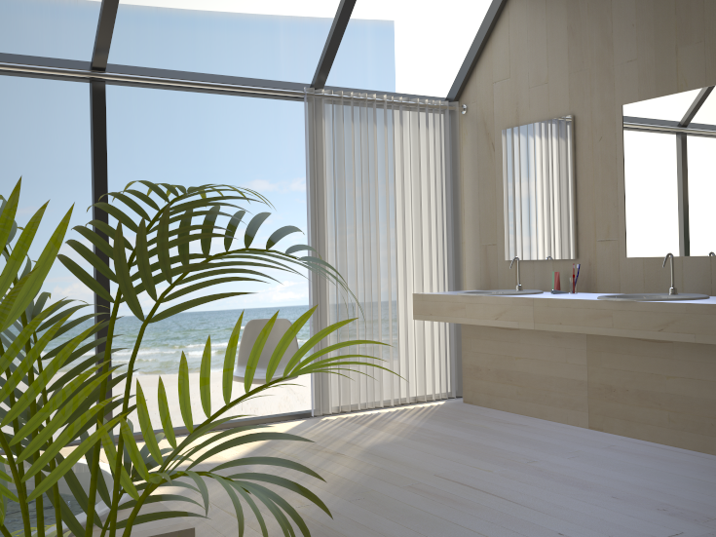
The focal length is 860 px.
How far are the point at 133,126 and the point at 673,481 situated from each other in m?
13.0

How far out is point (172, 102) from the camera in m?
15.3

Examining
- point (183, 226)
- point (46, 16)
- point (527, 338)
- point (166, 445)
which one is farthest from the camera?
point (46, 16)

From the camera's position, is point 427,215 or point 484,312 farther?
point 427,215

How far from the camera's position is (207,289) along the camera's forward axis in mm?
15517

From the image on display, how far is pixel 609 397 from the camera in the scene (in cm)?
477

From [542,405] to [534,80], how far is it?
2050 mm

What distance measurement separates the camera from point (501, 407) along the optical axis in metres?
5.60

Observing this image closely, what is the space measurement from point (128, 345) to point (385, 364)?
10.2 m

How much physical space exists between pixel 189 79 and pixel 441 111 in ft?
5.88

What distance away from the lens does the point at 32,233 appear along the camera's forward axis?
112cm

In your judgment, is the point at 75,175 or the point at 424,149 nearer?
the point at 424,149

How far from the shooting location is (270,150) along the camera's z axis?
51.8 ft

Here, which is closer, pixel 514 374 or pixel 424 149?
pixel 514 374

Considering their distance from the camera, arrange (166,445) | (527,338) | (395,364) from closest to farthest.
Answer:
(166,445) → (527,338) → (395,364)

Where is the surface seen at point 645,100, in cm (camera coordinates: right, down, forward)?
(158, -92, 465)

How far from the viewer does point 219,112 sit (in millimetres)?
15559

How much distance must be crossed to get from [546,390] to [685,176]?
1562 millimetres

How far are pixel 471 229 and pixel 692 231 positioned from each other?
1.89 metres

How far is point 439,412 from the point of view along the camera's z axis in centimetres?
561

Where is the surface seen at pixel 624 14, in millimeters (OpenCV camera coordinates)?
(1503, -1433, 4758)

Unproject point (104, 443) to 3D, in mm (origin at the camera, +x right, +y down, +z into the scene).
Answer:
(-366, 254, 1279)

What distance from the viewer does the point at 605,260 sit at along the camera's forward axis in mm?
4940
